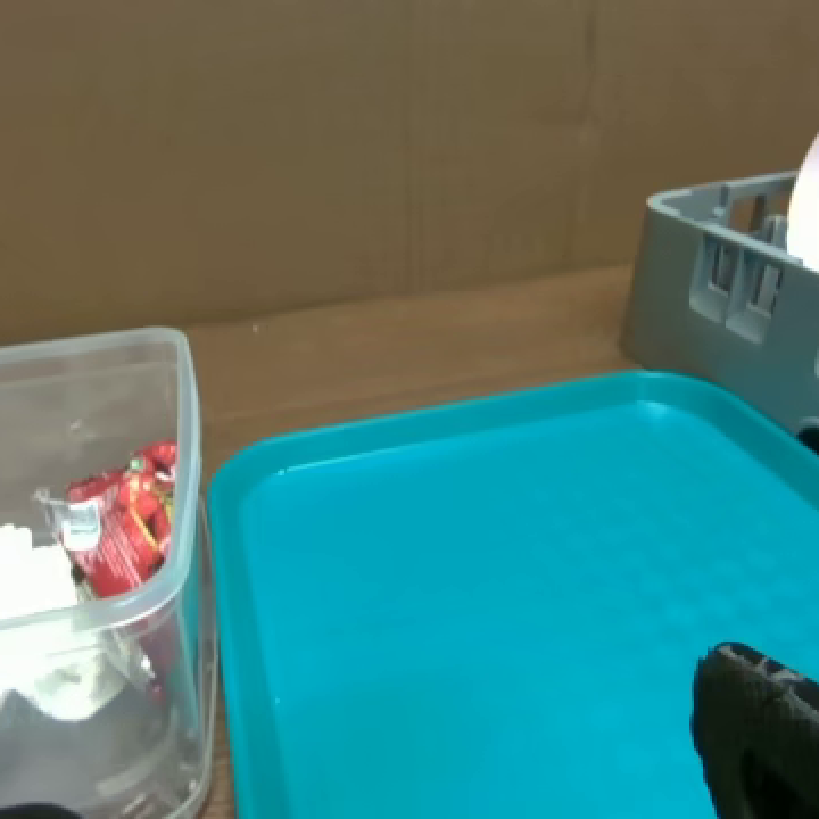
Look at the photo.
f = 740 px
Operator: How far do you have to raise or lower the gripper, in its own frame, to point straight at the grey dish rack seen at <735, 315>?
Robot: 62 mm down
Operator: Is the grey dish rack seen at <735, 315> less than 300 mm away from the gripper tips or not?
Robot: nope
